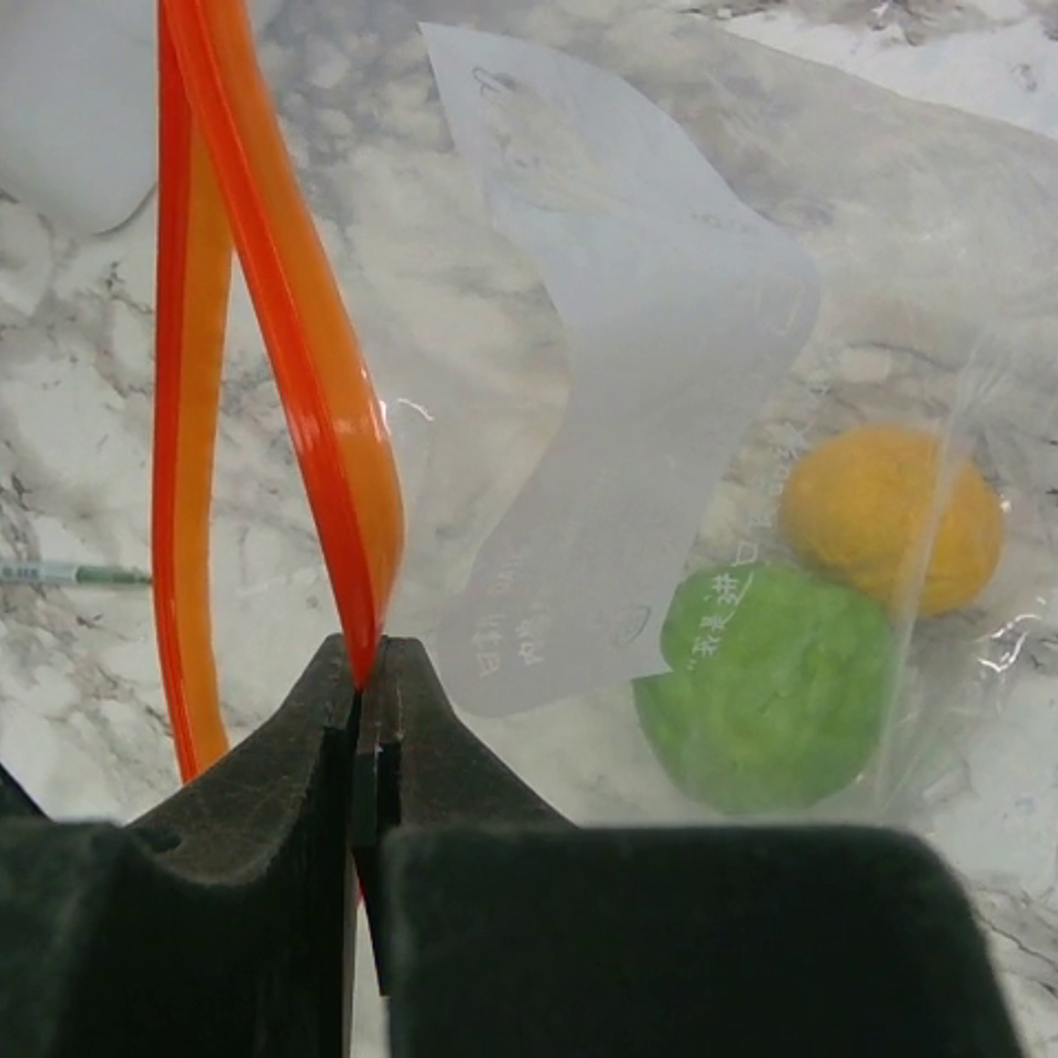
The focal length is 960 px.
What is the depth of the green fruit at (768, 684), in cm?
30.6
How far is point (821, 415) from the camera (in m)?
0.336
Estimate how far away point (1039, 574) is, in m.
0.298
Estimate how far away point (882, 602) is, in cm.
29.1
